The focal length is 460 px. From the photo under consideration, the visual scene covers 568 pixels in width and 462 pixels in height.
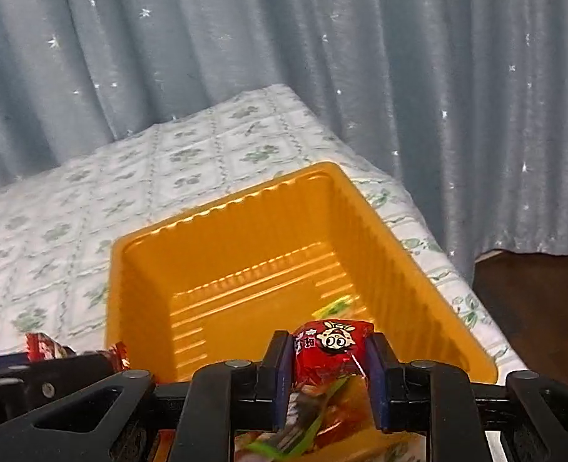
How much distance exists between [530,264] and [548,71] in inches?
24.11

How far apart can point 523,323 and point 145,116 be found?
1086 mm

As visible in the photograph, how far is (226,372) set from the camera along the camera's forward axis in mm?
95

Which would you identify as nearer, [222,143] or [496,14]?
[222,143]

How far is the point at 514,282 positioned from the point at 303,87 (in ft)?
2.851

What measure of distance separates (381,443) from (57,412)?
170 millimetres

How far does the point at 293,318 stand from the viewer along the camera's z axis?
36.9 centimetres

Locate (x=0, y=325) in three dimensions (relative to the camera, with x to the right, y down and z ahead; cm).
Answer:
(-32.8, 10.6, 46.1)

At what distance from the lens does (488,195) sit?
3.995ft

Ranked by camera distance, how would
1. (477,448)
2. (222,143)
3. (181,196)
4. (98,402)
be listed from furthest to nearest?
(222,143) → (181,196) → (98,402) → (477,448)

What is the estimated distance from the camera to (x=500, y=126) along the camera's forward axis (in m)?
1.105

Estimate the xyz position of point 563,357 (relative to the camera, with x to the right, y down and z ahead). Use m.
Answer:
(0.723, 0.333, 1.040)

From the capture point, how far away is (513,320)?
1180 mm

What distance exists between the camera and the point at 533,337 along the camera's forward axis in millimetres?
1117

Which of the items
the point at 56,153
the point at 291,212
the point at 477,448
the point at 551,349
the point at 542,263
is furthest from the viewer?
the point at 542,263

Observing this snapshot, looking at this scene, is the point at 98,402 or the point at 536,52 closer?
the point at 98,402

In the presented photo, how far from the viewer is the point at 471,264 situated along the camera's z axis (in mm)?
1241

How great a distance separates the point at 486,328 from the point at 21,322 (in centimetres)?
46.2

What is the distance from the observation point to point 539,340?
3.623 ft

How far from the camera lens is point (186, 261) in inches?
16.50

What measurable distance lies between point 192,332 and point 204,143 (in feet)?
1.253

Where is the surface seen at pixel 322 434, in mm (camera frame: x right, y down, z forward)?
(21, 118, 255)
